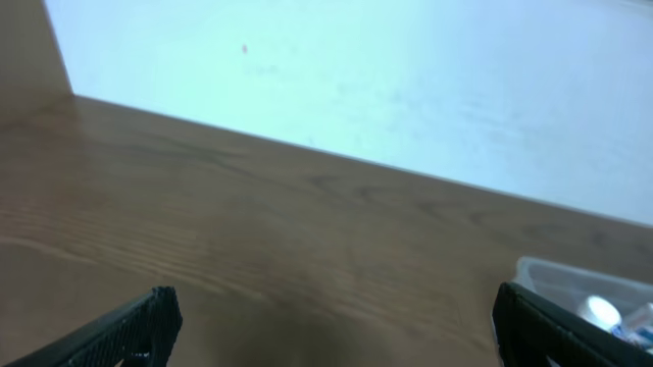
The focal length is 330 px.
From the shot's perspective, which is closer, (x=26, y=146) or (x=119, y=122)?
(x=26, y=146)

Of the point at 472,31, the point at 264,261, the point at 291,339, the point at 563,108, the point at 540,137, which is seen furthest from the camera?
the point at 540,137

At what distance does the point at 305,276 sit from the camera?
42.8cm

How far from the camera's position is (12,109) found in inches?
22.40

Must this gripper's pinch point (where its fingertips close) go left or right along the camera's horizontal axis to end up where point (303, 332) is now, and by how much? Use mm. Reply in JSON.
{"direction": "left", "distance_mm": 27}

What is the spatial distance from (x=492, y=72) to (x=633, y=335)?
401mm

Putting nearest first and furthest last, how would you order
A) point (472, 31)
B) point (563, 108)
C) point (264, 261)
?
point (264, 261)
point (472, 31)
point (563, 108)

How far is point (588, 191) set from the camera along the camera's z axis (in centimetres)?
63.5

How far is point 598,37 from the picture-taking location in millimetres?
478

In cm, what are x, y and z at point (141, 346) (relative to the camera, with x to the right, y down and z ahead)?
(-4.5, 3.9, 7.9)

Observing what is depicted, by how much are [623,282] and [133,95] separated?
0.835 m

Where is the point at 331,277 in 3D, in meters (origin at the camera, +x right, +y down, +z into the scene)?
(0.004, 0.123, 0.434)

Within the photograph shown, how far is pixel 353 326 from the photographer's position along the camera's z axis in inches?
15.21

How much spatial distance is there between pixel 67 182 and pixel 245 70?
0.323 metres

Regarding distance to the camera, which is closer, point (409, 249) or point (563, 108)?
point (409, 249)

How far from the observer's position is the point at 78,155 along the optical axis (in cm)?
52.6

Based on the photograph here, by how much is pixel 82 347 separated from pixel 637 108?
73.6cm

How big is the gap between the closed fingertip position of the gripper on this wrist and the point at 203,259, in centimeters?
36.6

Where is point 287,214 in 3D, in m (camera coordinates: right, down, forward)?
(-0.063, 0.047, 0.511)

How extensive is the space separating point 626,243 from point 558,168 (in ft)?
0.633

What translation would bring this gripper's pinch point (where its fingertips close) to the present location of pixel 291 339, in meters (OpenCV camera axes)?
(-0.040, 0.137, 0.266)

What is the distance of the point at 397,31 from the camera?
0.510 meters

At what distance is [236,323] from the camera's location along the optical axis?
0.364 meters

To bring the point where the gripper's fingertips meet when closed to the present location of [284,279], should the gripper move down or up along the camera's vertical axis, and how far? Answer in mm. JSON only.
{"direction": "down", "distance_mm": 87}

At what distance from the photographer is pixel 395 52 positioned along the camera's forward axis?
530 millimetres

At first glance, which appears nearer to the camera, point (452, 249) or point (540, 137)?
point (452, 249)

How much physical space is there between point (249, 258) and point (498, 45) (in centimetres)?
48.2
